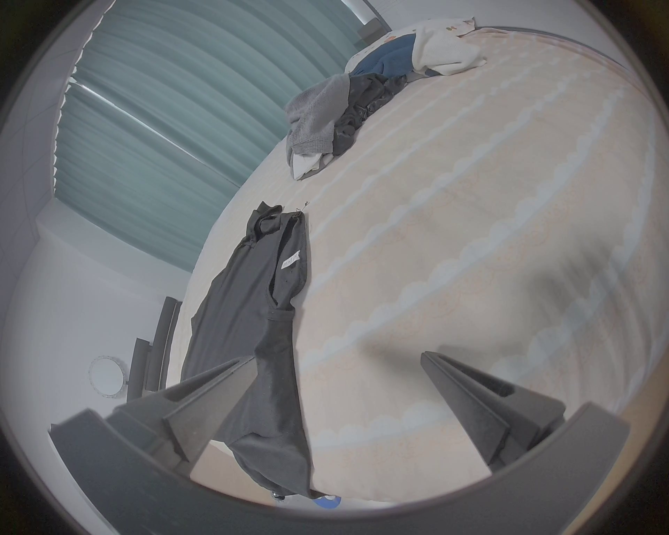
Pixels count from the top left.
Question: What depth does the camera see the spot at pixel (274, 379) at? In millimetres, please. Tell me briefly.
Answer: The range from the camera to the spot at pixel (274, 379) is 173 mm.

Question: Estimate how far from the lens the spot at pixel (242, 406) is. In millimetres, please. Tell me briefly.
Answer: The spot at pixel (242, 406) lies at roughly 191 mm from the camera.

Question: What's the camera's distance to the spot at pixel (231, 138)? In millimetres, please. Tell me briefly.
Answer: From the viewpoint of this photo, the spot at pixel (231, 138) is 1159 mm away.

